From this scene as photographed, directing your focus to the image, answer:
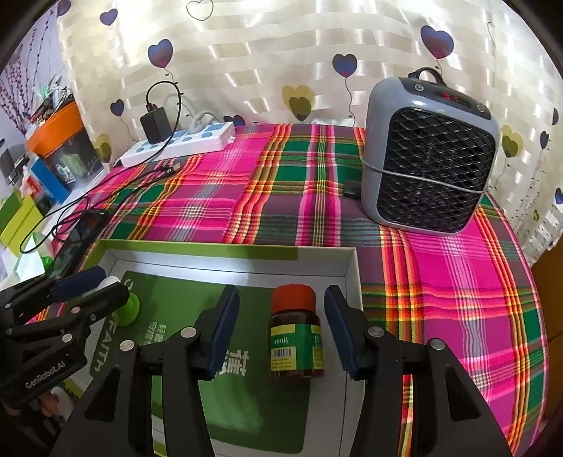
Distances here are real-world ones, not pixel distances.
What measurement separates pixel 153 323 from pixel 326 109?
1.329 ft

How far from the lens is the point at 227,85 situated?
325mm

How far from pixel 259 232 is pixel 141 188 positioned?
0.229 m

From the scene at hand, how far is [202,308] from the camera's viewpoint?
0.149 m

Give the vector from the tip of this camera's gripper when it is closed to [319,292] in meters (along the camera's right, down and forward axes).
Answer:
(0.027, 0.004, 0.020)

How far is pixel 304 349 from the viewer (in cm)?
9.8

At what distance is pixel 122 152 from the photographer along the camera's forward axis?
1.336ft

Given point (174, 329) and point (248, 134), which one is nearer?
point (174, 329)

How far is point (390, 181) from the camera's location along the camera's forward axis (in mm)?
144

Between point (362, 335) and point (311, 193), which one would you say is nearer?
point (362, 335)

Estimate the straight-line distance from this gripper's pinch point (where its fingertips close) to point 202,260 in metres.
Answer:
0.071

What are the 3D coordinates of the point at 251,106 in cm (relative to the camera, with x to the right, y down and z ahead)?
(-5.5, -24.7, 36.0)

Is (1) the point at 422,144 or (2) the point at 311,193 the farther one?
(2) the point at 311,193

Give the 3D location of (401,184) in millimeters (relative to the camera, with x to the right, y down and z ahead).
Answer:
(91, -38, 141)

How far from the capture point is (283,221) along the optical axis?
7.86 inches

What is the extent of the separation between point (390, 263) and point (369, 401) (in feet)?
0.434

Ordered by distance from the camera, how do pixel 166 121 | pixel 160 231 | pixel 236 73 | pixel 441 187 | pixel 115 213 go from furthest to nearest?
pixel 166 121 → pixel 236 73 → pixel 115 213 → pixel 160 231 → pixel 441 187

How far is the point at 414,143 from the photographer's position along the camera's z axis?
4.62 inches

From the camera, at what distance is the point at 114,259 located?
0.185 m

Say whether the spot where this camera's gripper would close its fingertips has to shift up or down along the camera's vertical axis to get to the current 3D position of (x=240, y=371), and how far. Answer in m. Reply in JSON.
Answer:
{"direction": "down", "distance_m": 0.051}

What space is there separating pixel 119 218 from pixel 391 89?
0.336 metres

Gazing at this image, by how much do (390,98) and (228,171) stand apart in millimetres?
223

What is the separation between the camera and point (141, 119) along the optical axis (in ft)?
0.994

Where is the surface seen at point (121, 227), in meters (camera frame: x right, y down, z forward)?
(-0.203, -0.010, 0.223)

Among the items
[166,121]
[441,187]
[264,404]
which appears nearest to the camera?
[264,404]

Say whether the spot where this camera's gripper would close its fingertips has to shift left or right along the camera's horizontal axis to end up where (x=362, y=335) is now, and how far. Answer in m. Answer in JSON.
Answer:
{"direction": "right", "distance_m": 0.032}

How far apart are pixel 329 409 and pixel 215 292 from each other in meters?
0.117
